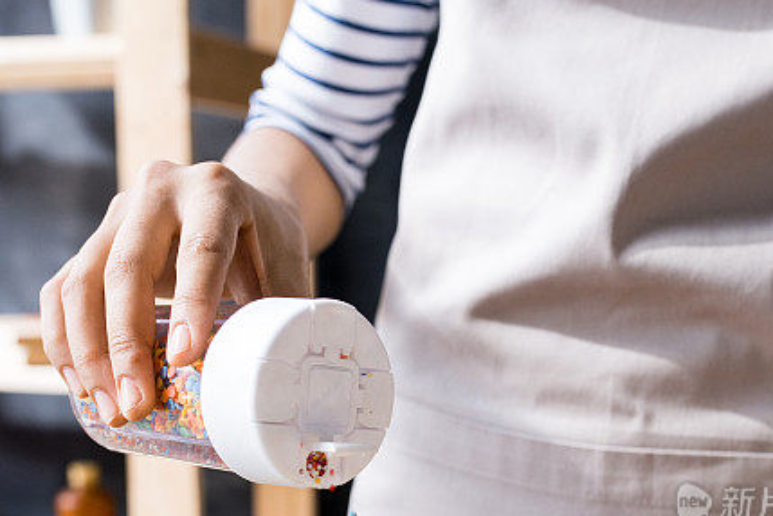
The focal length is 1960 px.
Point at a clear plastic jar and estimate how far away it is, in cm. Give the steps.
Position in the image: (267, 397)
Opposite edges: (80, 423), (390, 376)
Span in the image = √((390 - 80)² + (423 - 376)²) = 314 px
Actual span ≈ 9.5 cm
Distance = focal length · actual span / span in the image = 1960 · 9.5 / 314 = 59.3 cm
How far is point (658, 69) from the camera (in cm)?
77.4
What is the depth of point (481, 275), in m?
0.812
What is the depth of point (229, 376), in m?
0.582
